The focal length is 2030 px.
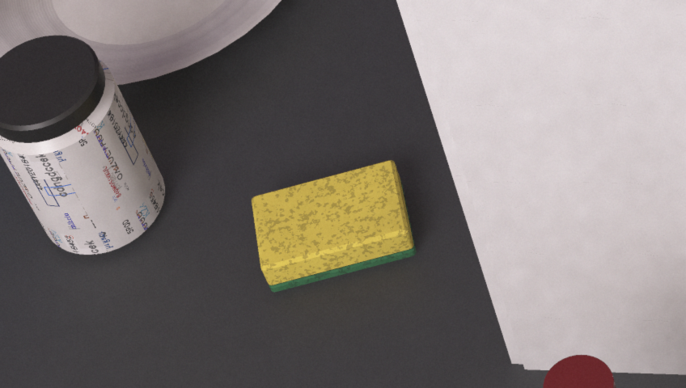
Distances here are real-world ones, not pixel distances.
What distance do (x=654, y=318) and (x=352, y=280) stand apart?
0.669 ft

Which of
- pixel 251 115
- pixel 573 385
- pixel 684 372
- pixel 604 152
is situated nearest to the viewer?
pixel 573 385

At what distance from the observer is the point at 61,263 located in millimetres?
1240

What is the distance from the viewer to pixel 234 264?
120.7 centimetres

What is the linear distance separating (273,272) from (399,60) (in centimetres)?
18.5

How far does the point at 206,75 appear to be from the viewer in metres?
1.311

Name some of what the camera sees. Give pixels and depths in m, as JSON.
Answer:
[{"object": "sponge", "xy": [332, 226], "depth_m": 1.174}]

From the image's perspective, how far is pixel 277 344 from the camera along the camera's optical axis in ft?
3.813

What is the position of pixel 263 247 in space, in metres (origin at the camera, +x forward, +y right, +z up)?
(1.177, -0.046, -0.031)

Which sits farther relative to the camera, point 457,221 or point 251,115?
point 251,115

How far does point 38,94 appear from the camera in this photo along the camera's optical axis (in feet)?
3.804

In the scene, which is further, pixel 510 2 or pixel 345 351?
pixel 345 351

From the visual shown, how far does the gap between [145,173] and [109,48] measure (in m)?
0.153

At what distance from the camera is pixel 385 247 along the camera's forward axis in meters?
1.168

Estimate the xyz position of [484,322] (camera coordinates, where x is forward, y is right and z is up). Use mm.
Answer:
(1137, 79, -72)

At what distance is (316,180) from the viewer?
47.22 inches

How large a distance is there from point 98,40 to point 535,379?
16.39 inches

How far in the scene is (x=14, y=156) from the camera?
116.7cm
